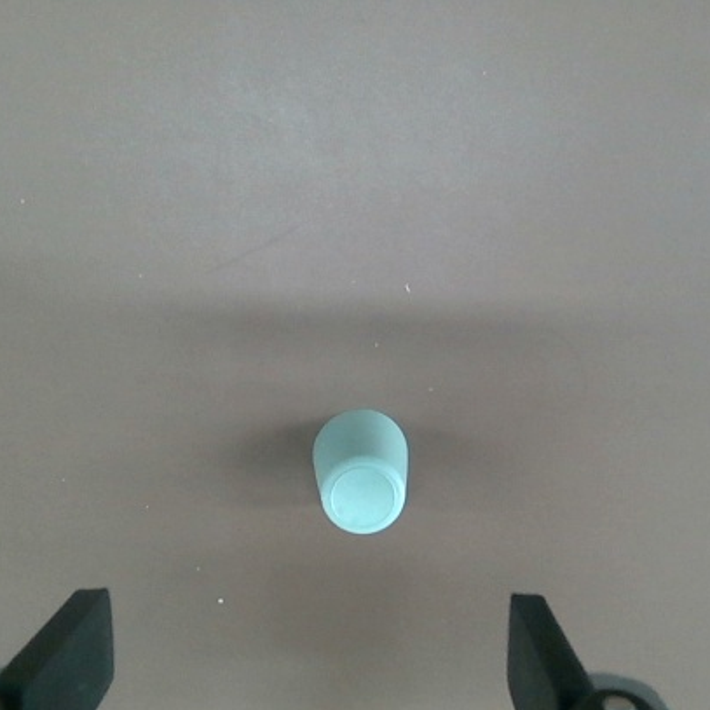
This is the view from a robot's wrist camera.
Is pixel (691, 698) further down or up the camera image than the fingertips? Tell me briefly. In the camera image, pixel (691, 698) appears further down.
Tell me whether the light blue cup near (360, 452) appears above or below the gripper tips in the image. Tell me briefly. In the image, the light blue cup near (360, 452) is above the gripper tips.
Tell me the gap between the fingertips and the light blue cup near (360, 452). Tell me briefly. Estimated at 290mm.
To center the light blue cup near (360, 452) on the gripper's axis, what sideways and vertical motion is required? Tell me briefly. Go 12mm right and 33mm down.
